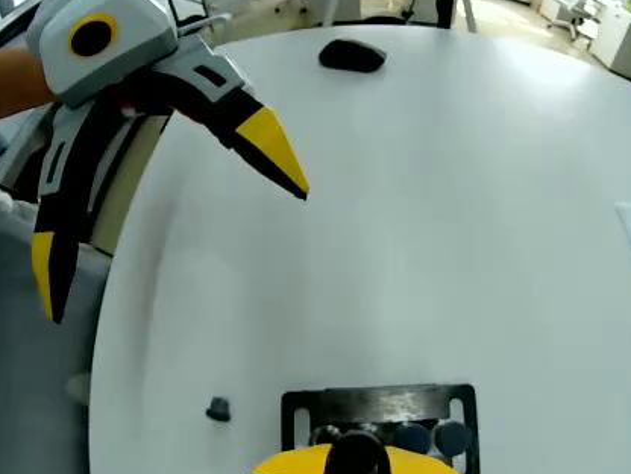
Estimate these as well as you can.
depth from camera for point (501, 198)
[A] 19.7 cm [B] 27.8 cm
B
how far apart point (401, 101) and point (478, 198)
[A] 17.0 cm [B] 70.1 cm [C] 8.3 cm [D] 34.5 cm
A
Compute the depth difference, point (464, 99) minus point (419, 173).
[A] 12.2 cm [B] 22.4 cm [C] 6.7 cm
C
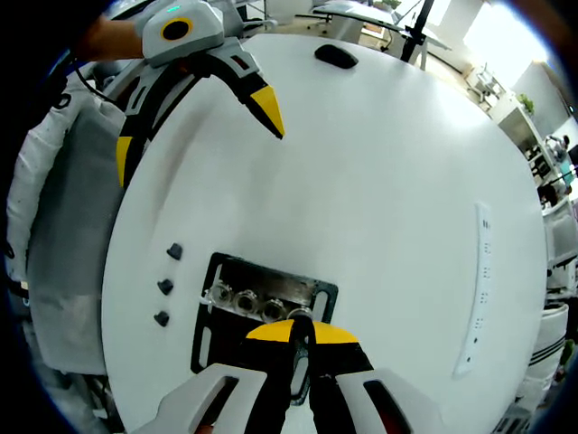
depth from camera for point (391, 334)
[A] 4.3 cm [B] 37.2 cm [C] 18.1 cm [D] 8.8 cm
C
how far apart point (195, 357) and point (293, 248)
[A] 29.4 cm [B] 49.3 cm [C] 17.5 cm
C
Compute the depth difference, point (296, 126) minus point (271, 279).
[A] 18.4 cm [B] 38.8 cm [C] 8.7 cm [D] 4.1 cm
C
